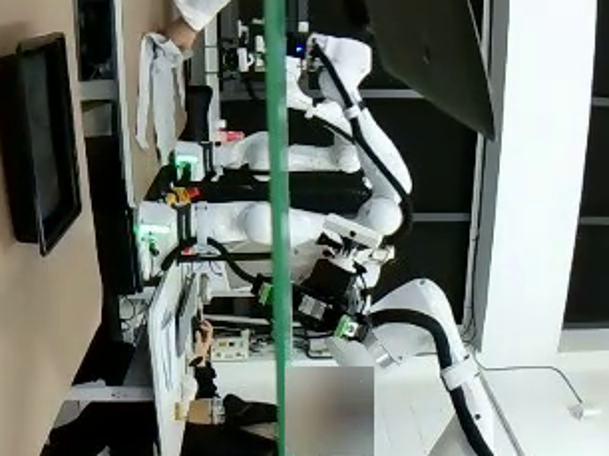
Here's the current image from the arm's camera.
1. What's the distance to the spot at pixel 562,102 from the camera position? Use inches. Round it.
180 in.
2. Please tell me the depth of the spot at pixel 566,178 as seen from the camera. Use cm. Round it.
That's 476 cm.
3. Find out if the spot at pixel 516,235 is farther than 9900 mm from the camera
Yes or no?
no
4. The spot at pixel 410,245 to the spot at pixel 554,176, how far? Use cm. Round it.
It comes to 115 cm.
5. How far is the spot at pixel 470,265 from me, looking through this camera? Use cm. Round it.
Roughly 522 cm from the viewpoint.
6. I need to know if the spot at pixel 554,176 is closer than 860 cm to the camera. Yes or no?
yes
